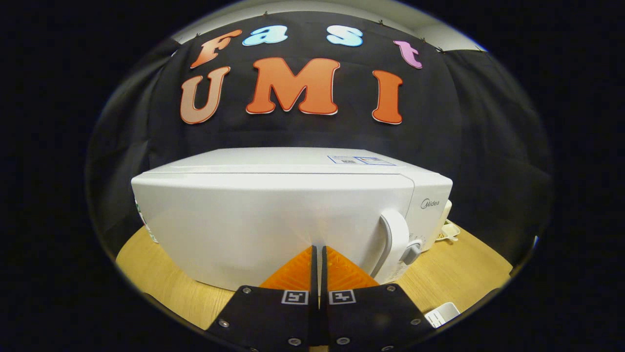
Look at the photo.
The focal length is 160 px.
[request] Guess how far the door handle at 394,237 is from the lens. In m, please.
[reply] By my estimate, the door handle at 394,237 is 0.118 m from the camera.
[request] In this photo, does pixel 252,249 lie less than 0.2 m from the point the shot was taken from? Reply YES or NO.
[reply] YES
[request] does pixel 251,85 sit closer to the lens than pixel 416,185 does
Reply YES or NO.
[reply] NO
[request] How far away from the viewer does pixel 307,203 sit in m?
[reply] The camera depth at pixel 307,203 is 0.120 m.
